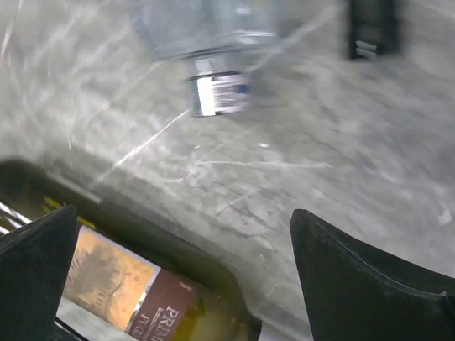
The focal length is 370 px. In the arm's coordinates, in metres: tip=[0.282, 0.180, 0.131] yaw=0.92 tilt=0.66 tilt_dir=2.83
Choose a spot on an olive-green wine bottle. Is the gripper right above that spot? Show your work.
Olive-green wine bottle: pixel (146, 281)
Spot straight below the gripper: (232, 155)
Error right in the image ≈ -0.042 m
Error up in the image ≈ -0.070 m
Image right, in the arm's axes = (cos(yaw), sin(yaw)) = (cos(0.92), sin(0.92)) = (0.606, 0.796)
Image up, in the arm's axes = (-sin(yaw), cos(yaw)) = (-0.796, 0.606)
Move = error right × image right + error up × image up = -0.042 × (0.606, 0.796) + (-0.070) × (-0.796, 0.606) = (0.030, -0.076) m
Goal = tip + move = (0.282, 0.180) + (0.030, -0.076) = (0.312, 0.104) m
Distance to move = √(0.030² + (-0.076)²) = 0.082 m
Lined up (within 0.02 m)? 0.082 ≥ 0.02, so no
